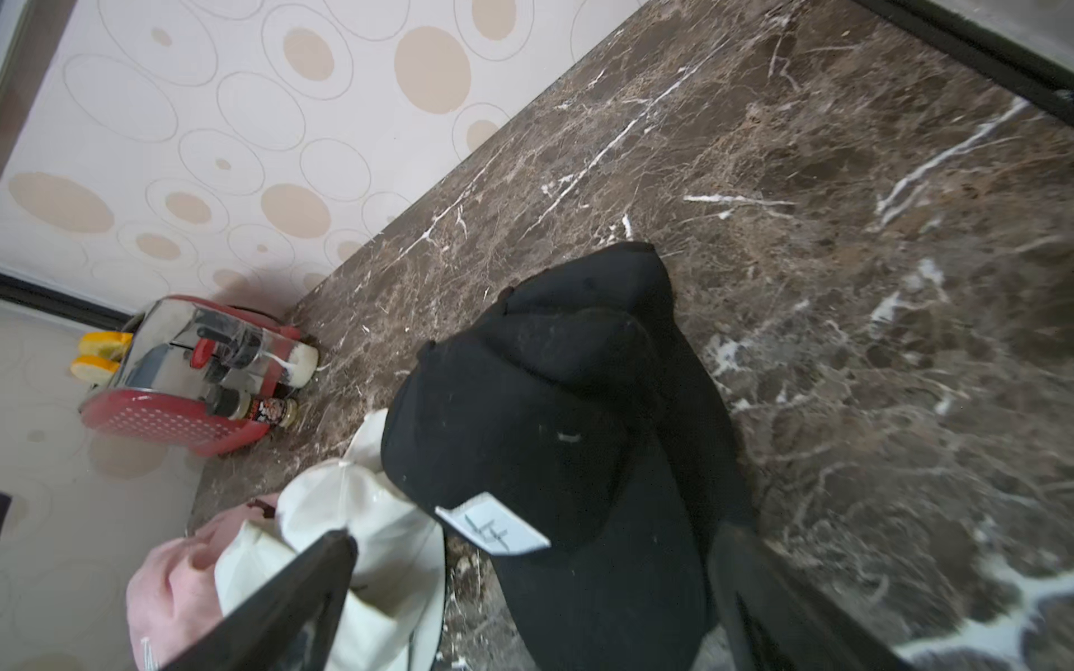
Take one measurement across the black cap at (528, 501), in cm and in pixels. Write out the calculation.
Actual size ≈ 12.8 cm
Endpoints: (438, 518), (672, 475)
Size in pixels = √((672 - 438)² + (518 - 475)²) = 238 px
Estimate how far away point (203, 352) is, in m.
0.528
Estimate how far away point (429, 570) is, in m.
0.322
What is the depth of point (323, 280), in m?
0.776
